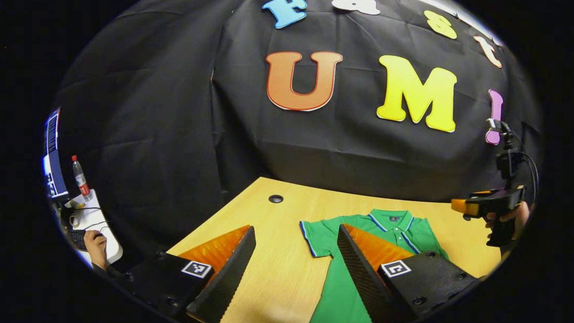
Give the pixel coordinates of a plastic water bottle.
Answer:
(80,178)

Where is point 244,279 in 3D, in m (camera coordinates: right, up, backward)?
(-0.089, -0.259, -0.242)

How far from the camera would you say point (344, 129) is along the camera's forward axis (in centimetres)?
55.7

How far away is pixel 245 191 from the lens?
0.60m

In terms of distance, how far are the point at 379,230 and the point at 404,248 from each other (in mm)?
104

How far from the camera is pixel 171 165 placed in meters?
0.57

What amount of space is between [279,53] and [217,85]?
0.30 meters

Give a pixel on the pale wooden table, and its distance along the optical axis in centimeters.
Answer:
[280,279], 25.4 centimeters

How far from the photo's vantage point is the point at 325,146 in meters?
0.60

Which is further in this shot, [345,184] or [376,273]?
[345,184]

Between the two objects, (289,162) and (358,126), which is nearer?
(358,126)

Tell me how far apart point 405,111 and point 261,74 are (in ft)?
1.89

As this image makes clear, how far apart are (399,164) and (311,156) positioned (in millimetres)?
340

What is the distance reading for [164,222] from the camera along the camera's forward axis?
1.872ft

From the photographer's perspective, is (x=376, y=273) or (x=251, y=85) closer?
(x=376, y=273)

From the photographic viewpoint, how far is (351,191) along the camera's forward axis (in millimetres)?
627

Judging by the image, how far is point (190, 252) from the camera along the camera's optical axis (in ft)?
0.28

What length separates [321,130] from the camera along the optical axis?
0.59 metres

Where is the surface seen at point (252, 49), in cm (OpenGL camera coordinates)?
(-16.0, 54.3, -55.8)
